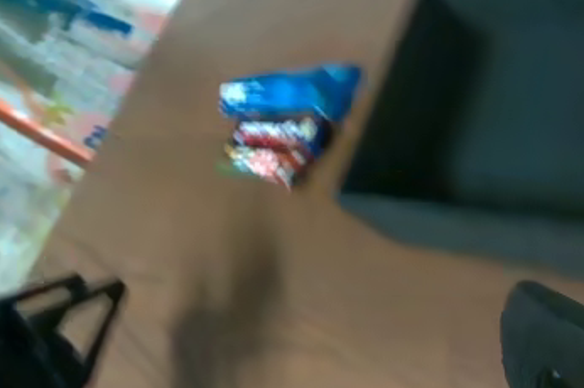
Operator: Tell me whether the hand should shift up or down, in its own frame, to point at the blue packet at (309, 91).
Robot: down
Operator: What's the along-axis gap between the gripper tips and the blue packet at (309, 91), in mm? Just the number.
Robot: 407
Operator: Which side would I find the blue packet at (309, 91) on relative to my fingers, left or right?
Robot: right
